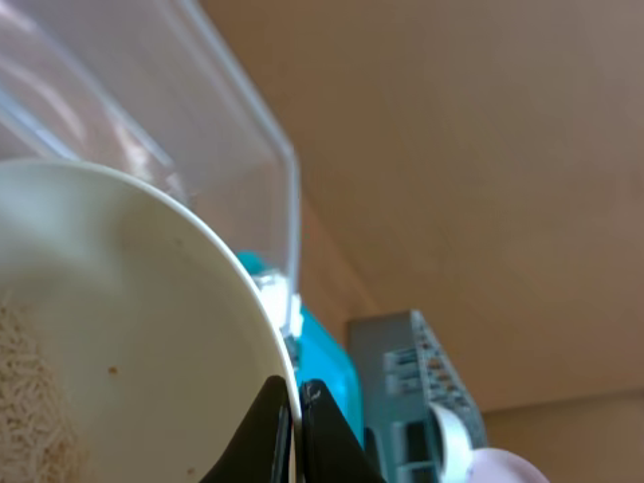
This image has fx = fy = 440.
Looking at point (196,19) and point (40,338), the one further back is point (196,19).
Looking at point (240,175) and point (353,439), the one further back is point (240,175).
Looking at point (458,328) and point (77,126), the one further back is point (458,328).
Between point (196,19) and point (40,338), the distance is 24.2 cm.
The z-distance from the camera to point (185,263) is 11.9 cm.
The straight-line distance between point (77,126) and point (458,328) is 83.4 cm.
